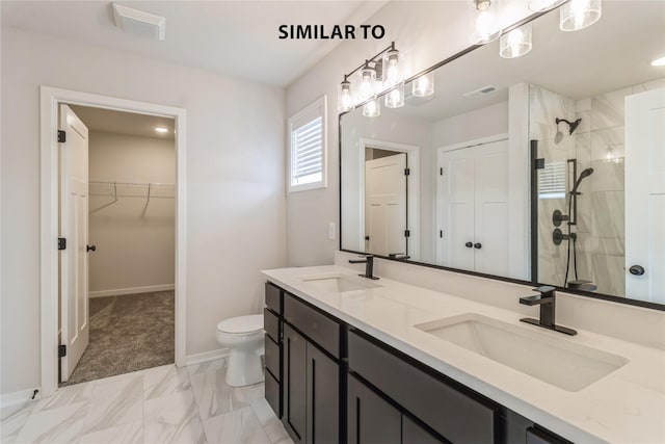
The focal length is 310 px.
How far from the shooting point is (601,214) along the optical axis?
0.98m

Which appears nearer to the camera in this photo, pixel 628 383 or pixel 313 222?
pixel 628 383

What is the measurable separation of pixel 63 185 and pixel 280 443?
91.5 inches

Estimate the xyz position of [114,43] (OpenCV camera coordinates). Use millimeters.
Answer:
(-1603, -1316, 2314)

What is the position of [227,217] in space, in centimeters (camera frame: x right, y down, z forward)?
(-96, -4, 286)

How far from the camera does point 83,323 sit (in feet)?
9.20

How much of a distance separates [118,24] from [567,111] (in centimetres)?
259

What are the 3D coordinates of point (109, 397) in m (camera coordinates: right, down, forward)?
(-1.53, 1.21, 2.16)

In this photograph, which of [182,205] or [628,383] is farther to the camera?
[182,205]

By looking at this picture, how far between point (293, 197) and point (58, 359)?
7.08 ft

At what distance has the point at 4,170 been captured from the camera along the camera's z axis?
6.84 ft

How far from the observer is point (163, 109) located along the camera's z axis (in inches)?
102

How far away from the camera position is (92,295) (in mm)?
4656

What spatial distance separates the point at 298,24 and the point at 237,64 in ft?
2.56

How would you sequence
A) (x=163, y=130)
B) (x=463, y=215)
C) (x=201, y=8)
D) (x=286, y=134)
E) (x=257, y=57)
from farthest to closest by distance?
(x=163, y=130)
(x=286, y=134)
(x=257, y=57)
(x=201, y=8)
(x=463, y=215)

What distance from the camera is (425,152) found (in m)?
1.62

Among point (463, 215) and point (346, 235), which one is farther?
point (346, 235)

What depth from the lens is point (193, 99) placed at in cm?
271

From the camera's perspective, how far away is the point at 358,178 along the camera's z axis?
7.10ft

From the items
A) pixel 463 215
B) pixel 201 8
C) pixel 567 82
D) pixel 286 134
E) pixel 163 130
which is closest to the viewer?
pixel 567 82

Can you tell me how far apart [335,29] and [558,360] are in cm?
224

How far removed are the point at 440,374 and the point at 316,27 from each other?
2.22 meters

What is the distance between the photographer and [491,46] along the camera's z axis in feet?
4.22
